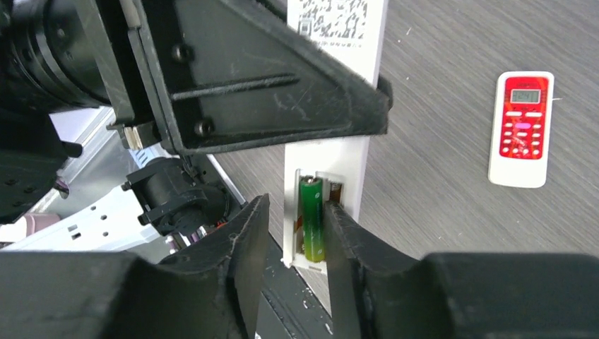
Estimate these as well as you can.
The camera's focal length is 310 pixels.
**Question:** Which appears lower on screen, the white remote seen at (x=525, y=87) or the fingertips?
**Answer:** In the frame, the fingertips appear lower than the white remote seen at (x=525, y=87).

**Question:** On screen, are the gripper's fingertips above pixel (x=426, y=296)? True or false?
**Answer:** True.

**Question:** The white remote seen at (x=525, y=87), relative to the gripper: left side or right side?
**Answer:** I'd say right.

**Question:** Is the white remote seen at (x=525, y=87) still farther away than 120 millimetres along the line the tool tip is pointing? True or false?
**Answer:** True.

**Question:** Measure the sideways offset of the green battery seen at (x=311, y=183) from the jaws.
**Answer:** Best guess: 7 millimetres to the right.

